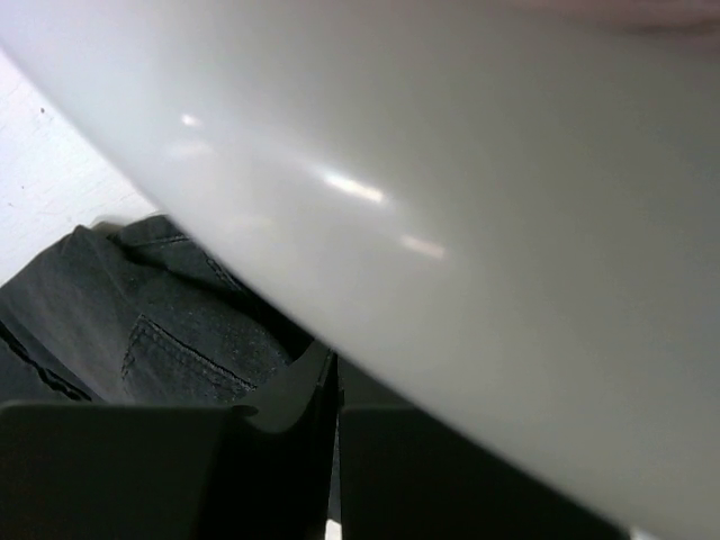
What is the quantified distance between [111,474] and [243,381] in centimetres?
16.1

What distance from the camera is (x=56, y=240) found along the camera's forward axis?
0.35m

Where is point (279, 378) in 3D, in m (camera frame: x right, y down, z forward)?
(-0.018, 0.020, 0.096)

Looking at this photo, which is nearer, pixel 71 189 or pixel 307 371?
pixel 307 371

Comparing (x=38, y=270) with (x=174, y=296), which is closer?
(x=174, y=296)

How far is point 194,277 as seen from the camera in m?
0.23

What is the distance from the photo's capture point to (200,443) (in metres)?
0.03

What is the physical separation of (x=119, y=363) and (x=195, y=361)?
9.4cm

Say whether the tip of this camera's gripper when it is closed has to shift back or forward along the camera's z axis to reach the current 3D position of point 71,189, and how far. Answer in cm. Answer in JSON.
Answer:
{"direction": "forward", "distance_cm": 15.8}

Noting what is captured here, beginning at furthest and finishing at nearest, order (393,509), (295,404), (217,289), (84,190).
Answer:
(84,190) → (217,289) → (295,404) → (393,509)

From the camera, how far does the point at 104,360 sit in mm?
290

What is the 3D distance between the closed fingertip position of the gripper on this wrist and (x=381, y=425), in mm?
116

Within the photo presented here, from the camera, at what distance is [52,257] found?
33.2 cm

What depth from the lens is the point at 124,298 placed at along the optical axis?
25.5cm

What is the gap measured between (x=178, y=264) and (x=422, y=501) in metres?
0.23

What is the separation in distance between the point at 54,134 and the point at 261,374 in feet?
0.77

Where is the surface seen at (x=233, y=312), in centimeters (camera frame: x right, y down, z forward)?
(-5.7, 1.3, 20.0)

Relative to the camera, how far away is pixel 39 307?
0.36 metres

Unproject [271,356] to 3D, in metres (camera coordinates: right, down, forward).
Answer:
(-0.036, 0.029, 0.177)

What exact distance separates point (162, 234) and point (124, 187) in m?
0.06

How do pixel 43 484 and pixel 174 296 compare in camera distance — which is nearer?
pixel 43 484

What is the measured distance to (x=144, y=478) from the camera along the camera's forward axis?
3.2 cm

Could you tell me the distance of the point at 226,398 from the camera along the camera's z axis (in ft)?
0.65

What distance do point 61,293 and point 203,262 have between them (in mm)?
171

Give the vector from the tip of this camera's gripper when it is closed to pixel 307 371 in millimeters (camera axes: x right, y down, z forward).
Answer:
(-6, 3, -51)

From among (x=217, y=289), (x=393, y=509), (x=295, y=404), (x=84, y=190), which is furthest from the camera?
(x=84, y=190)
